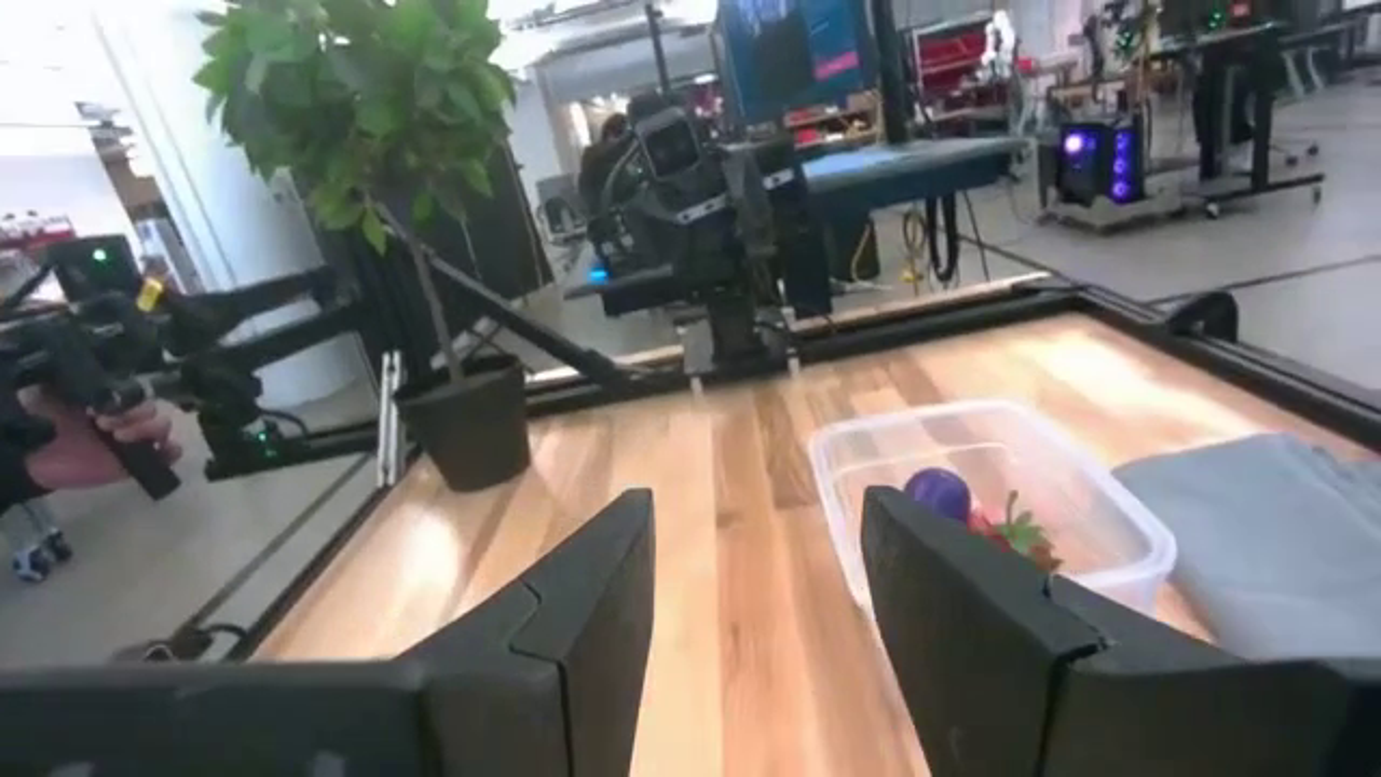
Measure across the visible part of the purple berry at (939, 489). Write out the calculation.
Real size ≈ 3.2 cm
Edge pixels: (914, 477), (970, 505)
Apparent size = √((970 − 914)² + (505 − 477)²) = 63 px
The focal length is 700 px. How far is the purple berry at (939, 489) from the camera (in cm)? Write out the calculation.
Depth = focal length × real size / apparent size = 700 × 3.2 / 63 = 35.6 cm
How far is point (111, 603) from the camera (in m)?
2.354
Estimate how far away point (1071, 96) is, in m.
4.605
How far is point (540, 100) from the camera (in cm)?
459.4
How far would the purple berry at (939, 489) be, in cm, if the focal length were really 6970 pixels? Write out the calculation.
Depth = focal length × real size / apparent size = 6970 × 3.2 / 63 = 354.0 cm
